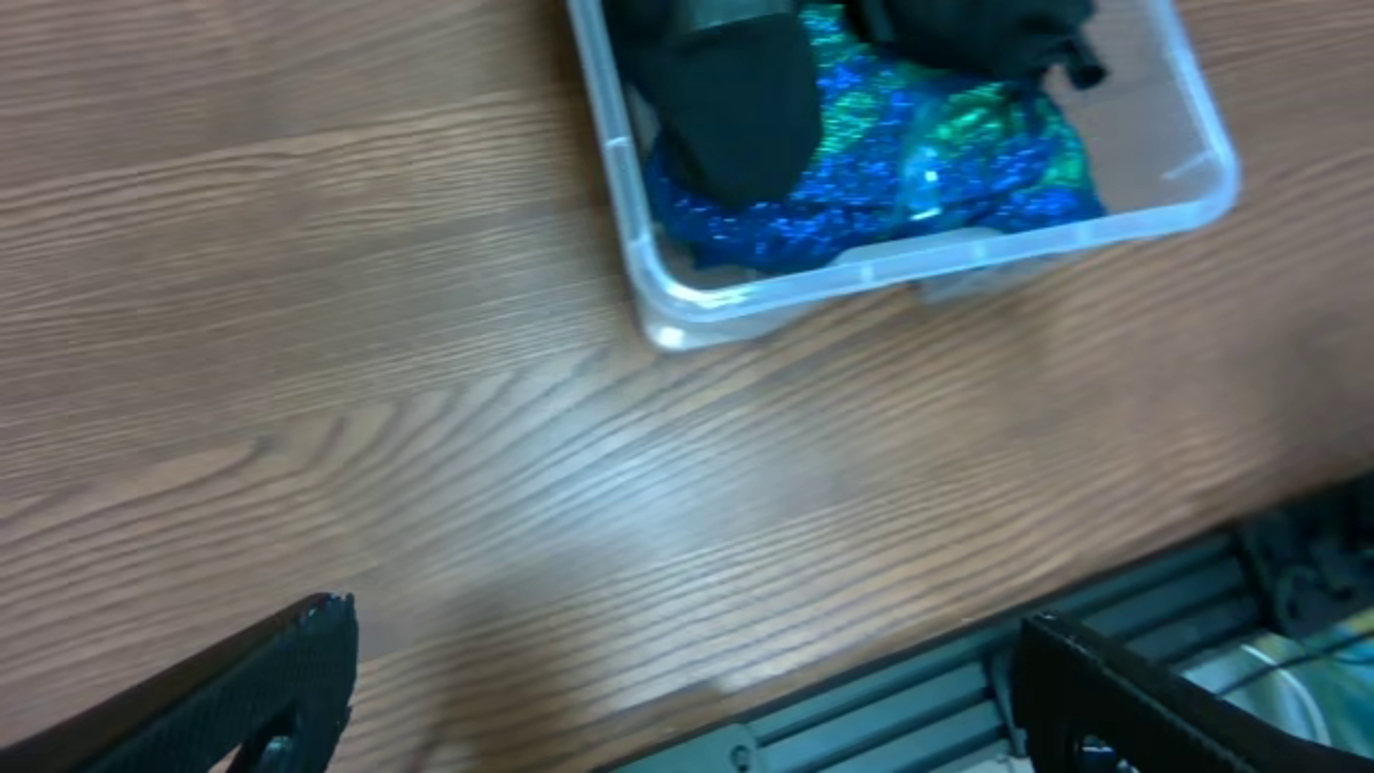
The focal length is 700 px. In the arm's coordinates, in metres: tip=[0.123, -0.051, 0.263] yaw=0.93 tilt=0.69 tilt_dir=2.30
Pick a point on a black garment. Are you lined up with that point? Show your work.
Black garment: pixel (995, 39)
Where the gripper would land if lowered vertically: (599, 564)
Gap right in the image ≈ 0.154 m
Gap up in the image ≈ 0.226 m
Image right, in the arm's axes = (cos(yaw), sin(yaw)) = (cos(0.93), sin(0.93)) = (0.598, 0.802)
Image up, in the arm's axes = (-sin(yaw), cos(yaw)) = (-0.802, 0.598)
Move = gap right × image right + gap up × image up = 0.154 × (0.598, 0.802) + 0.226 × (-0.802, 0.598) = (-0.089, 0.259) m
New position = tip + move = (0.123, -0.051) + (-0.089, 0.259) = (0.034, 0.208) m
Length of the move = √((-0.089)² + 0.259²) = 0.274 m
Lined up (within 0.02 m)? 0.274 ≥ 0.02, so no
